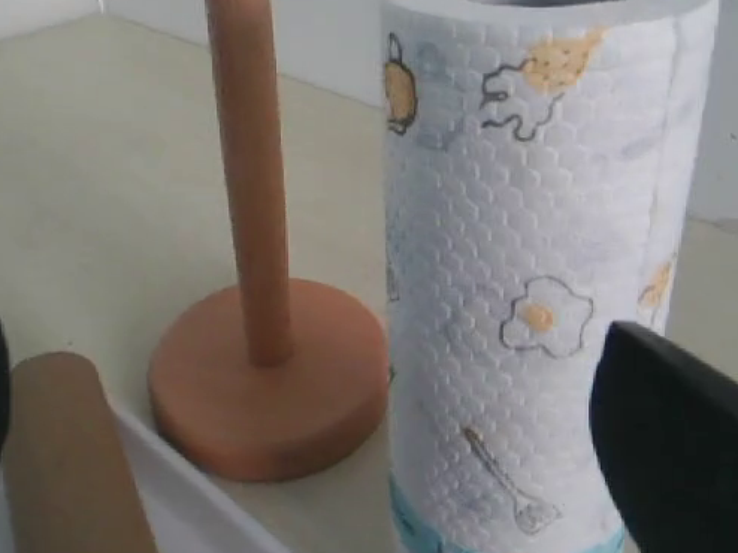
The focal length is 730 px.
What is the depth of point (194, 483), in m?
0.348
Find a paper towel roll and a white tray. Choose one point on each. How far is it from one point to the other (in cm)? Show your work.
Paper towel roll: at (547, 63), depth ≈ 15.5 cm
White tray: at (180, 495), depth ≈ 34.9 cm
Difference across the image ≈ 20.7 cm
Depth difference = 34.9 - 15.5 = 19.4 cm
Distance = √(difference across the image² + depth difference²) = √(20.7² + 19.4²) = 28.4 cm
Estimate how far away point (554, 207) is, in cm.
17.0
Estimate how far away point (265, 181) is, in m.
0.322
